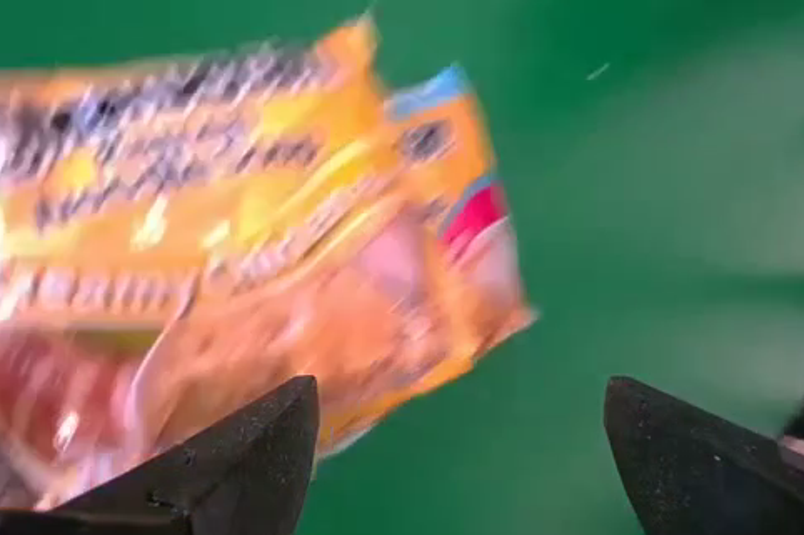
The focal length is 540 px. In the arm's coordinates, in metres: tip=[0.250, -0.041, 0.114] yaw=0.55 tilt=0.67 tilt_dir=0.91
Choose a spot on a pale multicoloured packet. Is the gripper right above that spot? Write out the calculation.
Pale multicoloured packet: at (446, 147)
Where the gripper would land: (254, 322)
Error right in the picture ~ 0.066 m
Error up in the picture ~ 0.066 m
Picture right, in the arm's axes = (cos(yaw), sin(yaw)) = (cos(0.55), sin(0.55)) = (0.853, 0.523)
Picture up, in the arm's axes = (-sin(yaw), cos(yaw)) = (-0.523, 0.853)
Move = error right * picture right + error up * picture up = 0.066 * (0.853, 0.523) + 0.066 * (-0.523, 0.853) = (0.022, 0.091) m
Target = tip + move = (0.250, -0.041) + (0.022, 0.091) = (0.272, 0.050) m
Length of the move = sqrt(0.022**2 + 0.091**2) = 0.094 m
Lined up (within 0.02 m)? 0.094 >= 0.02, so no
